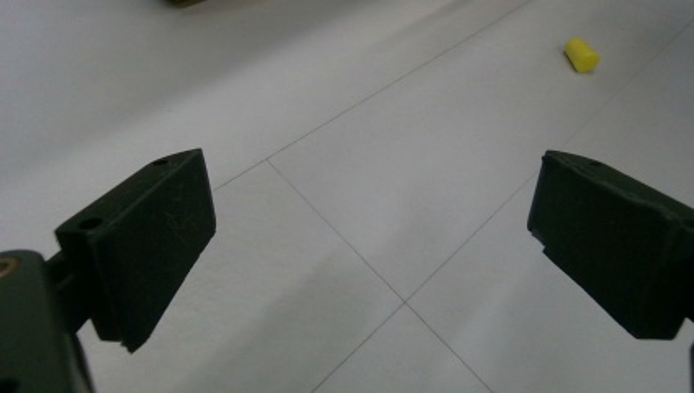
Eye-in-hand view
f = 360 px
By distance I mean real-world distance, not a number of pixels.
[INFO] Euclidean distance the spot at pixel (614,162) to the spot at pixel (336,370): 0.173 meters
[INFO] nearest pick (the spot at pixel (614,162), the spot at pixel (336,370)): The spot at pixel (336,370)
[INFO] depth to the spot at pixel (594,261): 0.069 meters
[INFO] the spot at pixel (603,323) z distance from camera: 0.137 meters
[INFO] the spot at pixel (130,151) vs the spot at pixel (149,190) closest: The spot at pixel (149,190)
